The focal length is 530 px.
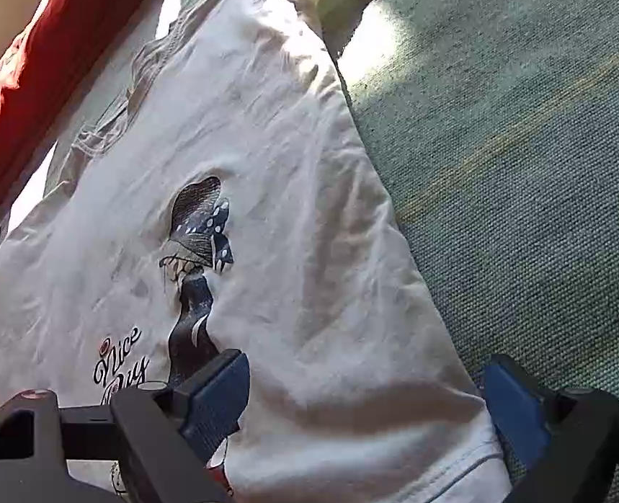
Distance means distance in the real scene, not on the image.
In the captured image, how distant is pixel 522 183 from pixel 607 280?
0.155 feet

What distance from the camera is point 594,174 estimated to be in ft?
0.50

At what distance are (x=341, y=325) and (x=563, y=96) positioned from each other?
11.7cm

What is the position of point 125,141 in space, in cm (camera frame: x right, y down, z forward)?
(-16.4, -9.5, 45.0)

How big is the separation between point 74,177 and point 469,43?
0.47 meters

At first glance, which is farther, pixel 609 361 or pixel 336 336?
pixel 336 336

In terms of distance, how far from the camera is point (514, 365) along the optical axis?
0.11 metres

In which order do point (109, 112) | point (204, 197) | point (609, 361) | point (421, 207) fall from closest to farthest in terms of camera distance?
point (609, 361) < point (421, 207) < point (204, 197) < point (109, 112)

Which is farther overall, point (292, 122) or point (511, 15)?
point (292, 122)

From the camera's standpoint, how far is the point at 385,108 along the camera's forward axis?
8.99 inches

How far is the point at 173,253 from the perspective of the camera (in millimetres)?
299

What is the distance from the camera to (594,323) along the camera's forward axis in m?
0.14

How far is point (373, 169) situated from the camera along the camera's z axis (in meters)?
0.21

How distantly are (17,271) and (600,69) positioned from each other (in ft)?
1.74

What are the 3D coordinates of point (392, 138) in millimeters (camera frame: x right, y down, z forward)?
(34, -47, 219)

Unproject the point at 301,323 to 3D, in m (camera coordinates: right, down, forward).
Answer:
(-0.003, 0.029, 0.212)

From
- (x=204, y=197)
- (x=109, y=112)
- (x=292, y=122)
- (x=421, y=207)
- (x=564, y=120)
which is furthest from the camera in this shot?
(x=109, y=112)

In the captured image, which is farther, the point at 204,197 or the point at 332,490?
the point at 204,197

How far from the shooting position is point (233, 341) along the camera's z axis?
23.4 centimetres

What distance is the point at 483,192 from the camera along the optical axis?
18.0 centimetres

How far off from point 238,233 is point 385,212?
0.294ft

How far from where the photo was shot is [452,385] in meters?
0.16

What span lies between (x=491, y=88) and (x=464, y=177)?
0.04m
